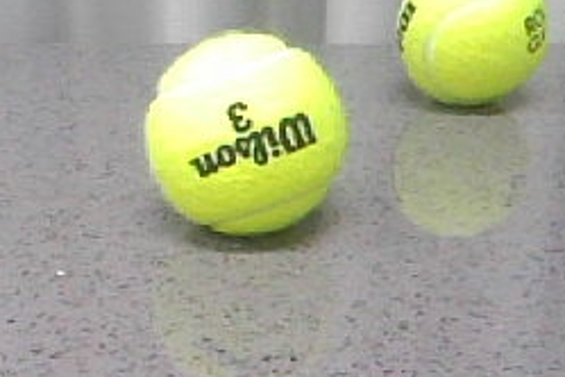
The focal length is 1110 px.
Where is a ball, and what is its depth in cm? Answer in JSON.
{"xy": [248, 135], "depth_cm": 34.9}
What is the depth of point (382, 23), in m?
0.625
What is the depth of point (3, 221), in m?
0.398
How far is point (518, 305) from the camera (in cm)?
33.2
